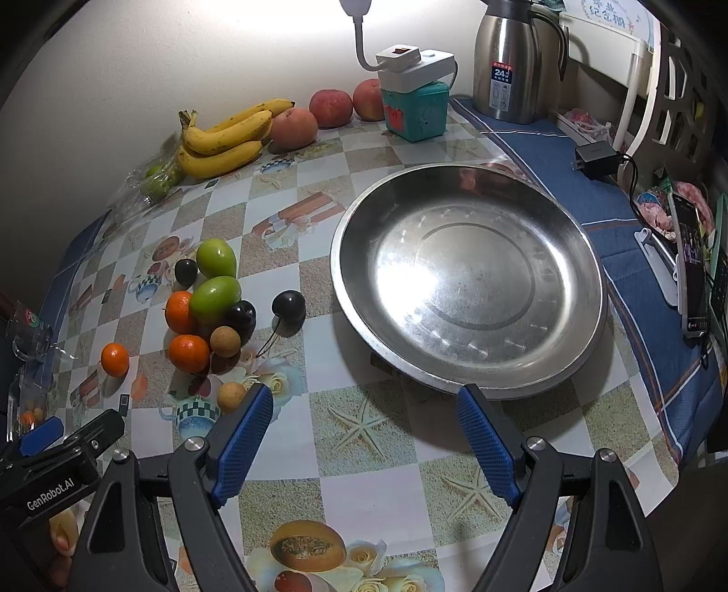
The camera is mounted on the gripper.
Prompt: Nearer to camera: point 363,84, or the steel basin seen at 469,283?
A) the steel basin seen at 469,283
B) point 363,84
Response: A

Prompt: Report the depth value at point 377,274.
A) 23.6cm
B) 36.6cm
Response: A

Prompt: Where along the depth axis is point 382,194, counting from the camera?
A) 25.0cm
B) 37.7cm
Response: A

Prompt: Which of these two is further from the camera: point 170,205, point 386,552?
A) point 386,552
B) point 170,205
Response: B

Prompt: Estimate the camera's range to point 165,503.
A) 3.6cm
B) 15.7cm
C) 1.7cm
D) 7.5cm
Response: B

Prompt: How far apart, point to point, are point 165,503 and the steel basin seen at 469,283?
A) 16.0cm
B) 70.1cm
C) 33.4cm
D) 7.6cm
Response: C

